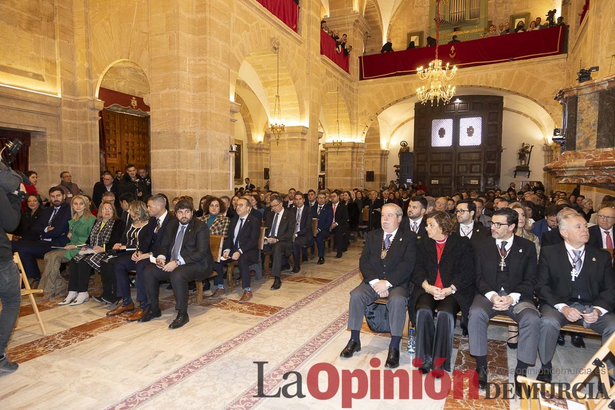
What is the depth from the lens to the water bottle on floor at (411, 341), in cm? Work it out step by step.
Edge pixels: (411, 328), (411, 354)
Real size parallel to the image plane: about 24.9 cm
Size in the image = 354 - 328 = 26 px
Focal length: about 370 px
Depth = focal length * real size / size in the image = 370 * 24.9 / 26 = 354.3 cm
